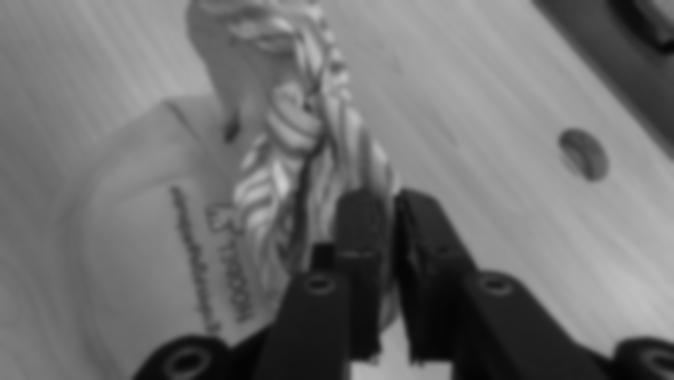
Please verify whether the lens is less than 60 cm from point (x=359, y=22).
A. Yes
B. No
A
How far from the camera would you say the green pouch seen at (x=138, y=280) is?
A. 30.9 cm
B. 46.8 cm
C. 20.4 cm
C
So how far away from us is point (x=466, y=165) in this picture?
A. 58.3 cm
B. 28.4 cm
B
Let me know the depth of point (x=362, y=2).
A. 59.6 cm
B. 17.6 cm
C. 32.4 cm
C
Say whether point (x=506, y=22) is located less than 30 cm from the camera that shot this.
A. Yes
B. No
B
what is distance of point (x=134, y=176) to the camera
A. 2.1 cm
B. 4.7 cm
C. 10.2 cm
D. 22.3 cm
D
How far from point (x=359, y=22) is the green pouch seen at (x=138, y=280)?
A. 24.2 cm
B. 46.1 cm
A
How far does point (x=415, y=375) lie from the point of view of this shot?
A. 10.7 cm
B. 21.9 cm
B
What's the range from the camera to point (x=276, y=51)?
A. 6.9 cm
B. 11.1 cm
B
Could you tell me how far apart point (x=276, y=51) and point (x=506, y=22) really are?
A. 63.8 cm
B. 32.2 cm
B
